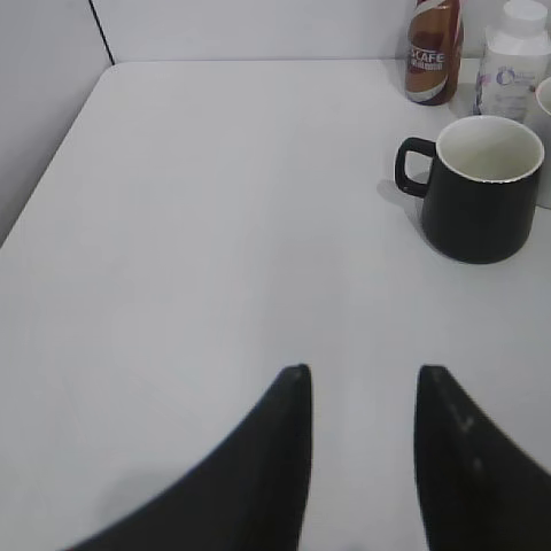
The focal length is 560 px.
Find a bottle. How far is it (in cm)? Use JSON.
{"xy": [436, 25], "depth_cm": 54.7}
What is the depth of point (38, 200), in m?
0.516
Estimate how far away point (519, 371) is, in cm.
38.8
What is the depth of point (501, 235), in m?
0.433
